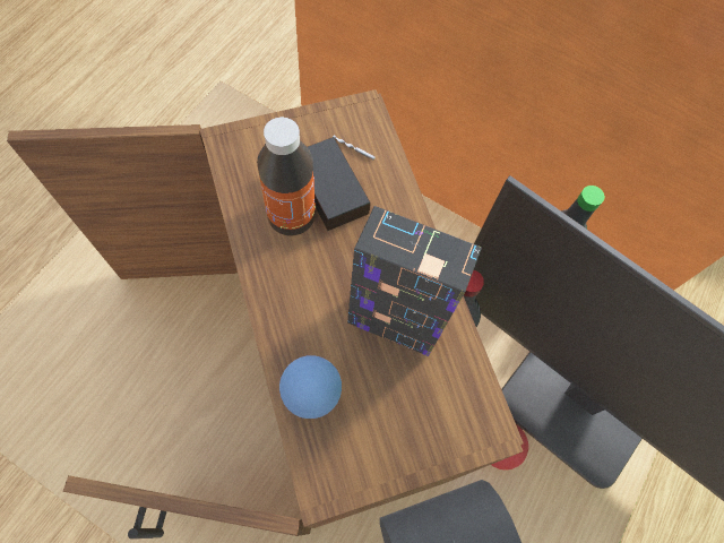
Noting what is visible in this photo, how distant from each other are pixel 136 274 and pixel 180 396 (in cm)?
22.3

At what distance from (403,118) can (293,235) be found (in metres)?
0.894

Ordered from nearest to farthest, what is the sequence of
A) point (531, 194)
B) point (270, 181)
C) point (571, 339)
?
point (270, 181) < point (531, 194) < point (571, 339)

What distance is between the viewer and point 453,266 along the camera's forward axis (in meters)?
0.444

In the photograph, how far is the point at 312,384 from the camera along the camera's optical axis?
20.68 inches

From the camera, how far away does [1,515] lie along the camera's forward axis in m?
1.577

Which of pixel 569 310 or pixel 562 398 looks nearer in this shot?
pixel 569 310

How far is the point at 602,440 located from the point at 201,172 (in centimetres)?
73.6

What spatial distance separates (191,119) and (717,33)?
903mm

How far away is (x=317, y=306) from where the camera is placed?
613mm

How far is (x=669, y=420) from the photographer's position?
2.655 feet

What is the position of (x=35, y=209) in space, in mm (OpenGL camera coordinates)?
(-1039, 196, -1927)

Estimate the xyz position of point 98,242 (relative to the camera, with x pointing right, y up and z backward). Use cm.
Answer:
(-39.6, 4.3, -91.1)

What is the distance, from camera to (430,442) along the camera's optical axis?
1.856ft

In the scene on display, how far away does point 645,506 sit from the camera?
1.666 metres

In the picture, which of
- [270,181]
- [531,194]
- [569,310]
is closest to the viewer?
[270,181]

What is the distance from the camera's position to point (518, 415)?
3.205 ft

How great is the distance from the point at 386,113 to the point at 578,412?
1.942 ft

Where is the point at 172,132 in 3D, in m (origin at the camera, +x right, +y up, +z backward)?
(-0.215, 0.157, -0.686)

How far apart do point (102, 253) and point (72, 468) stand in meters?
0.330

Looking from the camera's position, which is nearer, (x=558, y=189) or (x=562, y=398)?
(x=562, y=398)

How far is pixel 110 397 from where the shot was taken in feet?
3.167

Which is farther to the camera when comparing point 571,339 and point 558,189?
point 558,189
